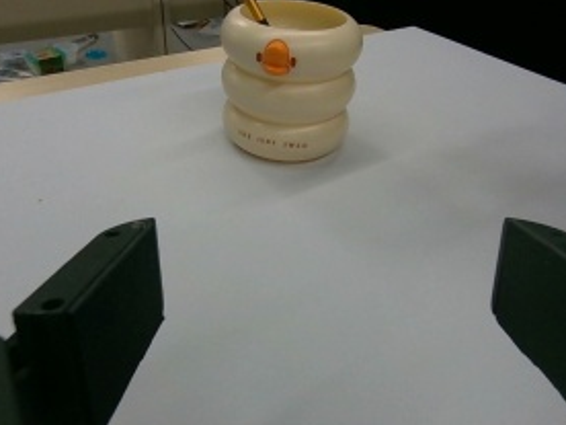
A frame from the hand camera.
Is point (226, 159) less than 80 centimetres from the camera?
yes
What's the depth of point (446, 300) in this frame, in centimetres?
approx. 24.8 centimetres
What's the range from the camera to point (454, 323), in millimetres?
approx. 236 millimetres
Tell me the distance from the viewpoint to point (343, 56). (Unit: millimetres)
approx. 299 millimetres
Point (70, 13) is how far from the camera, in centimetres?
approx. 150.2 centimetres
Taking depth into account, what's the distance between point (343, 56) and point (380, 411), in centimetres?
approx. 22.0 centimetres
